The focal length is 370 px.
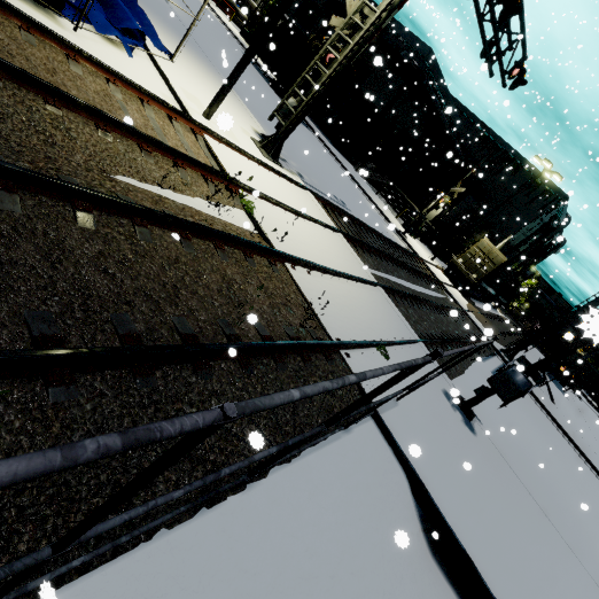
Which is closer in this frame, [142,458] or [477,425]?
[142,458]

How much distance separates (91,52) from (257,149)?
5374mm

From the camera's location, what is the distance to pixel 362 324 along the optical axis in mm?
8273

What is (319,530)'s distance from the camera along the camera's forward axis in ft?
12.1

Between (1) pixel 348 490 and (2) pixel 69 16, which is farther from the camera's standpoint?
(2) pixel 69 16

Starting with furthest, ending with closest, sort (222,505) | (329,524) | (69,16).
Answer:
(69,16)
(329,524)
(222,505)

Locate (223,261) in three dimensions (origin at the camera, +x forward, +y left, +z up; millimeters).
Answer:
(5616, 1187, 592)

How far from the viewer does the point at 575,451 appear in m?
20.8

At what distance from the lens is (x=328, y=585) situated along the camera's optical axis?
11.1 feet

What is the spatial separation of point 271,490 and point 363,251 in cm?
1158

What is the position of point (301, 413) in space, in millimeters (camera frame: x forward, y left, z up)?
(4646, -13, -1448)

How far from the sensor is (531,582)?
6105 mm

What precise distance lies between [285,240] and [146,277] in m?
4.48

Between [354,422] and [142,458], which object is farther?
[354,422]

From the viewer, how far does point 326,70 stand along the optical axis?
1096cm

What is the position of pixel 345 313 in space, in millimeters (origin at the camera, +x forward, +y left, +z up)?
(7954, -982, -311)

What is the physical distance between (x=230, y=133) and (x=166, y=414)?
9.71m

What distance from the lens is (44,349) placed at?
2466 mm

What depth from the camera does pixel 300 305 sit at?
6.67 m

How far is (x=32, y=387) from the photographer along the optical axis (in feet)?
8.04

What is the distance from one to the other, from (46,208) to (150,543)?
324 cm

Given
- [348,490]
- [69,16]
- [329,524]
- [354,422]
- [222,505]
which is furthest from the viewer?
[69,16]

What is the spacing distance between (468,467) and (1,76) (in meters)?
8.64
